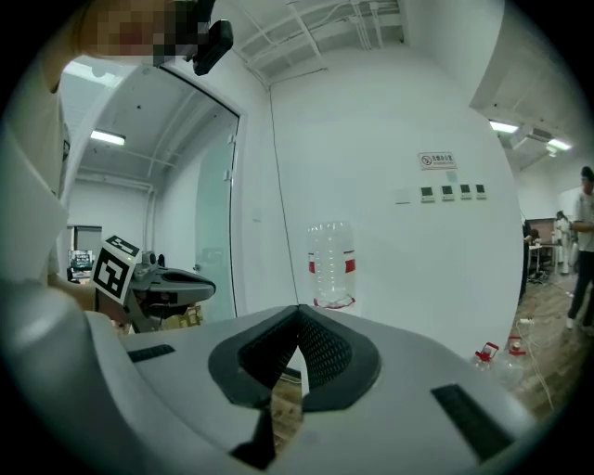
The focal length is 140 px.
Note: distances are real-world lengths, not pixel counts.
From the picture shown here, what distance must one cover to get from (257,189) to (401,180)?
1.025m

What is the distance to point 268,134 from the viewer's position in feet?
3.704

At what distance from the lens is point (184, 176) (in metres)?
1.974

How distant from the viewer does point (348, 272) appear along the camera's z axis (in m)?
0.627

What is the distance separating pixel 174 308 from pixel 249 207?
0.916m

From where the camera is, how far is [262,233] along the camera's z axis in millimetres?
1107

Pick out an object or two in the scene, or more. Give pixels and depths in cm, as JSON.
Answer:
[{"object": "bottle", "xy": [331, 264], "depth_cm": 64.1}]

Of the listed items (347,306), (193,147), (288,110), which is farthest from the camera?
(193,147)

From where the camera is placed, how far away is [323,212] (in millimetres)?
901

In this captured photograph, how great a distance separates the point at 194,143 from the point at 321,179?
2632mm

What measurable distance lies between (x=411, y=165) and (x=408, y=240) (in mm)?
461

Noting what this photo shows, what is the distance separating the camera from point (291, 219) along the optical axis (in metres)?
0.997

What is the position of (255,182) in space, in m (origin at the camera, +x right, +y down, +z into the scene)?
(-0.341, -0.443, 1.070)

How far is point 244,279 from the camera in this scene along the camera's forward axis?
36.39 inches

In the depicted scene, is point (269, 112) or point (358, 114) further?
point (269, 112)

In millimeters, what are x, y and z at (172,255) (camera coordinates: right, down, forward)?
(-2363, 353, 2110)

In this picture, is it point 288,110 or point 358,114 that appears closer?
point 358,114

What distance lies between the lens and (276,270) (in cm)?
104.3
